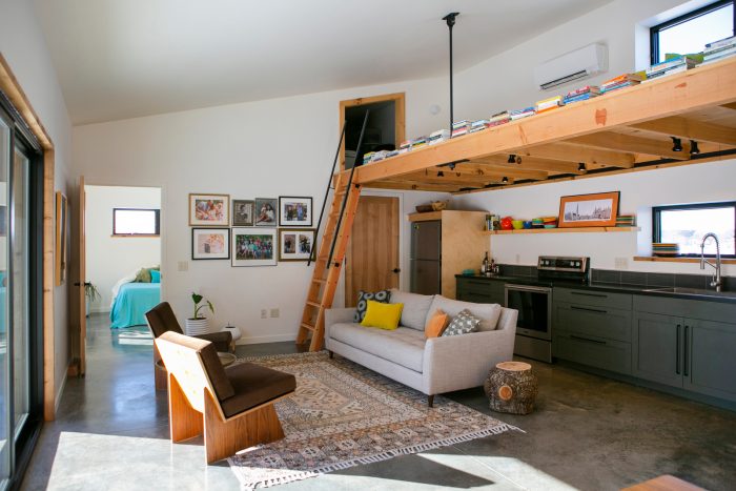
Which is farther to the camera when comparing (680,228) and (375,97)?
(375,97)

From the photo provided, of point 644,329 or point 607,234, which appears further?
point 607,234

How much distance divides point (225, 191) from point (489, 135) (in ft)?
11.8

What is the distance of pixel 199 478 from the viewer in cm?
281

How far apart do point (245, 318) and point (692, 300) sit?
4.79m

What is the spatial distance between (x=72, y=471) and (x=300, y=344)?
11.8ft

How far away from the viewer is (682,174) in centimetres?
467

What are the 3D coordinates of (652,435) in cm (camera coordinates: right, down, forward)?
(192, 128, 343)

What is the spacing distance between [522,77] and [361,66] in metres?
1.98

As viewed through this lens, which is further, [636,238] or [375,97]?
[375,97]

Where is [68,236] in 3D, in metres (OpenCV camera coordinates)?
(-3.22, -0.10, 5.47)

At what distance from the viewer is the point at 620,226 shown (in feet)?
16.8

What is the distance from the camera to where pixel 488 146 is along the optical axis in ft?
13.0

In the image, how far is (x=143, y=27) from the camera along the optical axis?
3.20 meters

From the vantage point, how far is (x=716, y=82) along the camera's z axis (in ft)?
8.14

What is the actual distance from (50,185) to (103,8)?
61.2 inches

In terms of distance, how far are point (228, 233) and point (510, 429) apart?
13.6 feet

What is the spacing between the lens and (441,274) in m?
6.77

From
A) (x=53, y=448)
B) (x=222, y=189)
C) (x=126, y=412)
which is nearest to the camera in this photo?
(x=53, y=448)

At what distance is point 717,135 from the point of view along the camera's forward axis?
3.70 metres

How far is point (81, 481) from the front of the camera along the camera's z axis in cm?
279

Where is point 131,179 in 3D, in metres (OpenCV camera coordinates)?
(-2.72, -0.76, 5.85)

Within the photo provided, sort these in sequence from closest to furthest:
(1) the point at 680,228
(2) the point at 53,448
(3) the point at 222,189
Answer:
(2) the point at 53,448 < (1) the point at 680,228 < (3) the point at 222,189
